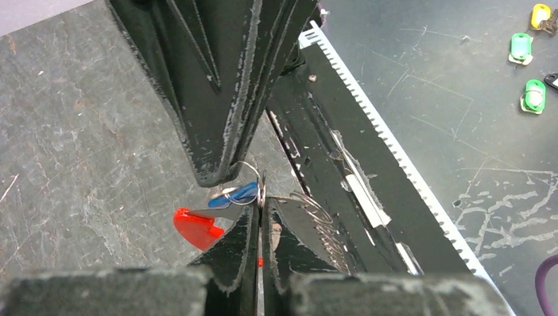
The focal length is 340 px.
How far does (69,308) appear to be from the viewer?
0.030 meters

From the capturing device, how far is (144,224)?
0.422 meters

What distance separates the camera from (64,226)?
1.421 feet

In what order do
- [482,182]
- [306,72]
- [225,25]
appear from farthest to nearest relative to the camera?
[306,72], [482,182], [225,25]

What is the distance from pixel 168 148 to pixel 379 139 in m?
0.281

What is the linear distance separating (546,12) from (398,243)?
1.321 ft

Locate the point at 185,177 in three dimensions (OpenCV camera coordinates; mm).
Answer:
(-123, 25, 447)

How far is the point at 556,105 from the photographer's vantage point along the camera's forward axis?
0.429m

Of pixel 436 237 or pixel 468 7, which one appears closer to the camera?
pixel 436 237

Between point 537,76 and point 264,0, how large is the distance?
493mm

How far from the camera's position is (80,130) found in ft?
1.662

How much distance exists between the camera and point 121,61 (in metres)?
0.567

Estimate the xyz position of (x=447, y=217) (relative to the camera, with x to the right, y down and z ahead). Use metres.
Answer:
(0.184, 0.065, 0.381)

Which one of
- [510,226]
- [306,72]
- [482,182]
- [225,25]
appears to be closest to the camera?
[225,25]

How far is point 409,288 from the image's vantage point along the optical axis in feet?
0.108

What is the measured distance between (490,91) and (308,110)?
23.4cm

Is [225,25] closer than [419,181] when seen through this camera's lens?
Yes

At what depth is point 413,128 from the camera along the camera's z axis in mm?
439

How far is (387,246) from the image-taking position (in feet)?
1.231

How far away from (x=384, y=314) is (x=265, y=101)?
0.099 m

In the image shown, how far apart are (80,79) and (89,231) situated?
0.907 feet

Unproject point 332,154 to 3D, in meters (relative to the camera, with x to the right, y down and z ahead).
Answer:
(0.067, -0.005, 0.436)

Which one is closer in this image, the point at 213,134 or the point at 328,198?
the point at 213,134
